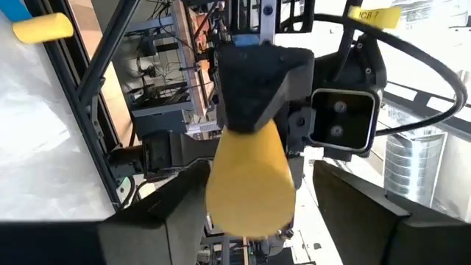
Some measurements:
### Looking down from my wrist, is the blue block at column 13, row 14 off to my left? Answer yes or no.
Yes.

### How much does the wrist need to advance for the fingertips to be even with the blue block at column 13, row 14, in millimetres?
242

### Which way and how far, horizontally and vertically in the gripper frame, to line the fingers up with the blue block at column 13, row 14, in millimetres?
left 296 and up 90

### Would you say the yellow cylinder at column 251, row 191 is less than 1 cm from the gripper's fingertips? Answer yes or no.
No.

